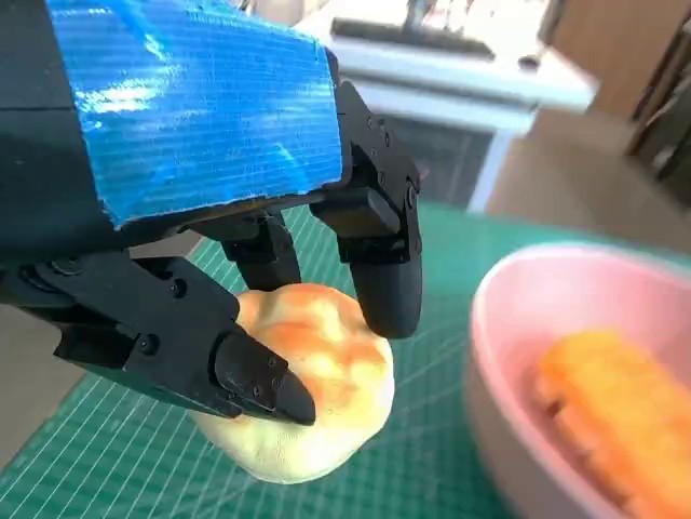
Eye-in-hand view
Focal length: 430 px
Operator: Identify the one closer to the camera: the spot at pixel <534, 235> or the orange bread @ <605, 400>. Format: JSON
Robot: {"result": "orange bread @ <605, 400>"}
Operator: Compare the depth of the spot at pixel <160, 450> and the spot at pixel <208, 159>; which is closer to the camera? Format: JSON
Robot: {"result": "spot at pixel <208, 159>"}
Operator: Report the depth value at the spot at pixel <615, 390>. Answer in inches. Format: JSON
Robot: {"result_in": 8.7}
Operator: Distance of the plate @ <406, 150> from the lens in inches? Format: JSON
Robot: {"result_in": null}
